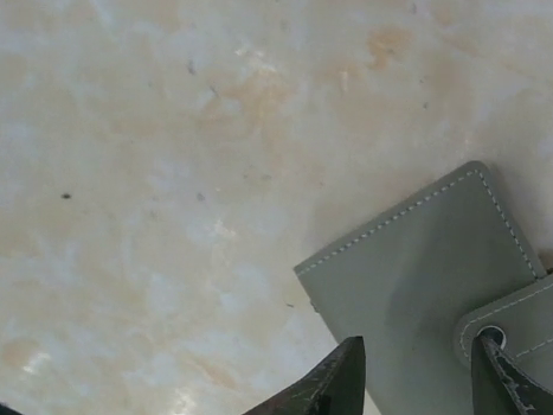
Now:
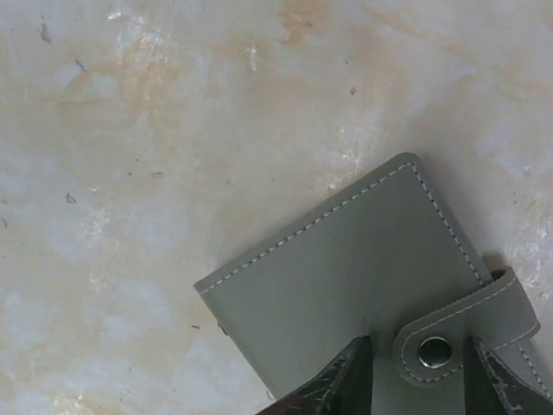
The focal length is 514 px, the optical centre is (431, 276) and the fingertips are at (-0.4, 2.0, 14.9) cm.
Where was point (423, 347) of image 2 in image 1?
[480, 335]
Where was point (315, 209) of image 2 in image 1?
[394, 207]
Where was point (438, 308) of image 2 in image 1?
[495, 300]
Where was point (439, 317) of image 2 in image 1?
[495, 307]
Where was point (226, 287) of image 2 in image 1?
[318, 271]
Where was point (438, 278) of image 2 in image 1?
[497, 271]
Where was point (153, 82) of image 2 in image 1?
[266, 102]
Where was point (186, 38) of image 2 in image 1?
[293, 66]
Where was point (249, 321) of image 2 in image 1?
[335, 302]
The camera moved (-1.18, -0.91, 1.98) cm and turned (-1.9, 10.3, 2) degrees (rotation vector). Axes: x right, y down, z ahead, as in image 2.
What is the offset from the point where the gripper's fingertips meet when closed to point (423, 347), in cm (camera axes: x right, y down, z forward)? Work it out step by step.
In image 1: (480, 335)
Lens distortion: small
Corrected for the turn = (480, 335) rotated by (1.9, -10.3, -2) degrees = (389, 318)
Parallax in x = 389 - 423 = -34 px
Pixels from centre = 389 - 431 = -42 px
Depth = (focal length * move right - pixels from centre * move ahead) / parallax = (514 * (-1.18) - (-42) * 1.98) / (-34) = (-606.52 - (-83.16)) / (-34) = -523.36 / (-34) = 15.4 cm
Right of the camera = (x - centre x) * depth / focal length = (423 - 431) * 15.4 / 514 = -0.2 cm
Down from the camera = (y - centre y) * depth / focal length = (347 - 276) * 15.4 / 514 = 2.1 cm
From the fingertips = (right, down, depth) - fingertips = (-0.2, 2.1, 15.4) - (-0.4, 2.0, 14.9) = (0.2, 0.1, 0.5) cm
Would the fingertips close on that exact spot? yes
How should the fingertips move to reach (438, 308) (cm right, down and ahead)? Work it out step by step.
In image 1: (495, 300)
Lens distortion: small
Corrected for the turn = (495, 300) rotated by (1.9, -10.3, -2) degrees = (403, 282)
Parallax in x = 403 - 438 = -35 px
Pixels from centre = 403 - 431 = -28 px
Depth = (focal length * move right - pixels from centre * move ahead) / parallax = (514 * (-1.18) - (-28) * 1.98) / (-35) = (-606.52 - (-55.44)) / (-35) = -551.08 / (-35) = 15.7 cm
Right of the camera = (x - centre x) * depth / focal length = (438 - 431) * 15.7 / 514 = 0.2 cm
Down from the camera = (y - centre y) * depth / focal length = (308 - 276) * 15.7 / 514 = 1.0 cm
From the fingertips = (right, down, depth) - fingertips = (0.2, 1.0, 15.7) - (-0.4, 2.0, 14.9) = (0.6, -1.0, 0.8) cm
Would the fingertips close on that exact spot? maybe
